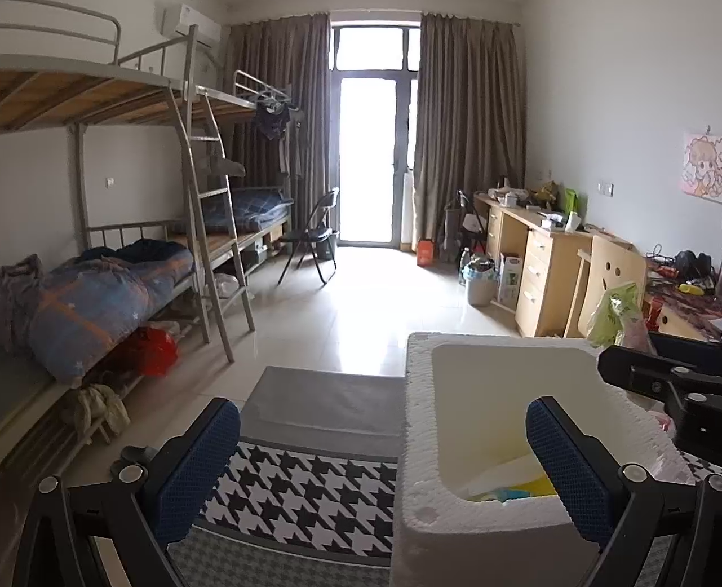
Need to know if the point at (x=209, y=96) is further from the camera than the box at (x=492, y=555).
Yes

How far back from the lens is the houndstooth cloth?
300 millimeters

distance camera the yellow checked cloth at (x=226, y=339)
No yellow checked cloth in this image

